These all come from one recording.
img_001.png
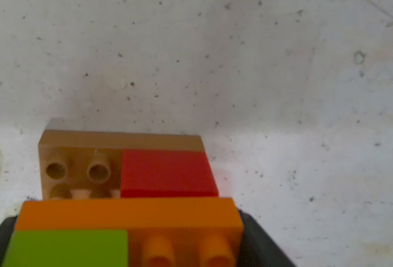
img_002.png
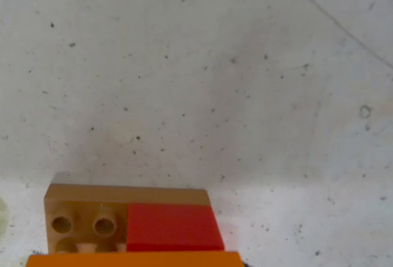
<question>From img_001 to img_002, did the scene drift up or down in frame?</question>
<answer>Down.</answer>
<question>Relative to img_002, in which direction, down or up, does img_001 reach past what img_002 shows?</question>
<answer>Down.</answer>
